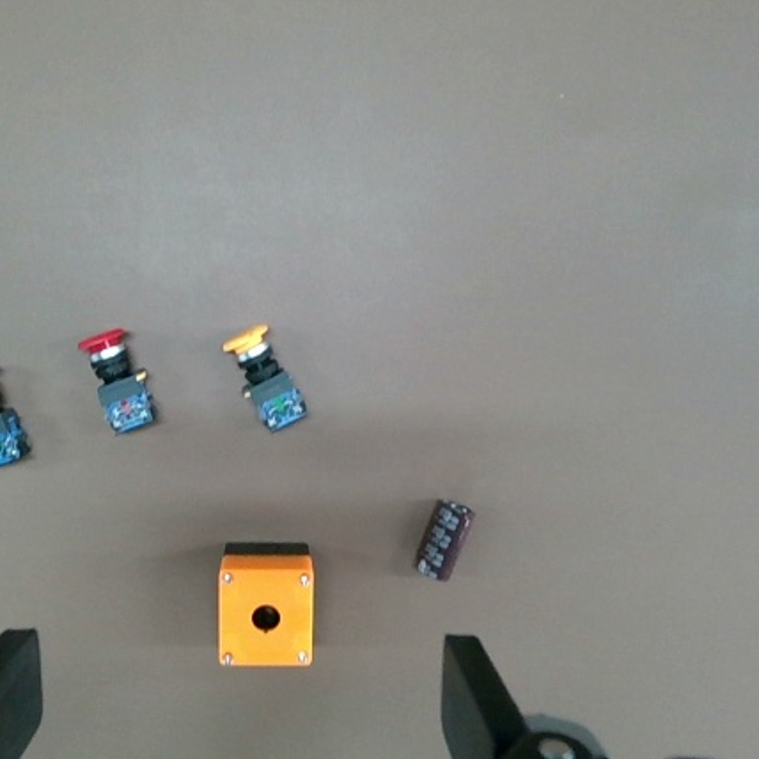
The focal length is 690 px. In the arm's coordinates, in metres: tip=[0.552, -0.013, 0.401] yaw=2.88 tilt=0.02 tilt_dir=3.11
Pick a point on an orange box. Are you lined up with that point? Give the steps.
Orange box: at (266, 584)
Spot straight below the gripper: (265, 424)
Offset right in the image ≈ 0.001 m
Offset up in the image ≈ -0.119 m
Image right, in the arm's axes = (cos(yaw), sin(yaw)) = (cos(2.88), sin(2.88)) = (-0.966, 0.259)
Image up, in the arm's axes = (-sin(yaw), cos(yaw)) = (-0.259, -0.966)
Move = offset right · image right + offset up · image up = 0.001 · (-0.966, 0.259) + (-0.119) · (-0.259, -0.966) = (0.030, 0.115) m
New position = tip + move = (0.552, -0.013) + (0.030, 0.115) = (0.582, 0.102) m
Distance to move = √(0.030² + 0.115²) = 0.119 m
Lined up (within 0.02 m)? 0.119 ≥ 0.02, so no
